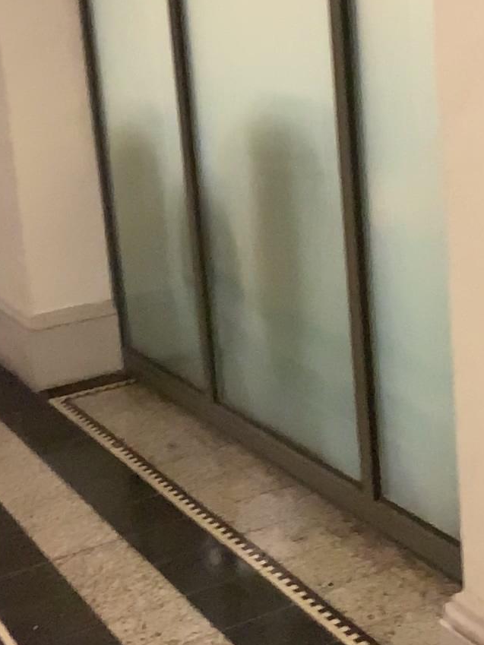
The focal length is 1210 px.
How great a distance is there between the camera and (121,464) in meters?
3.91

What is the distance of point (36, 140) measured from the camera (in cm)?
457

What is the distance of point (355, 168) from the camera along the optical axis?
3.01 metres

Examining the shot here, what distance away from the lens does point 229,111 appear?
3.58 metres

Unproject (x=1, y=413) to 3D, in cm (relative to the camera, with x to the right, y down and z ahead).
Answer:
(-86, 32, 447)

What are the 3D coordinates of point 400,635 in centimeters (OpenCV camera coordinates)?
(36, 70, 275)

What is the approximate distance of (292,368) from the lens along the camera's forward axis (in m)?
3.52

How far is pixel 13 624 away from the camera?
2974 mm

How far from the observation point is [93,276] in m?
4.77

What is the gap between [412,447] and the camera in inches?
118

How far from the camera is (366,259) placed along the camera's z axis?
120 inches

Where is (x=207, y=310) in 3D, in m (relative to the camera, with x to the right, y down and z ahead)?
(-0.12, -0.04, 4.06)
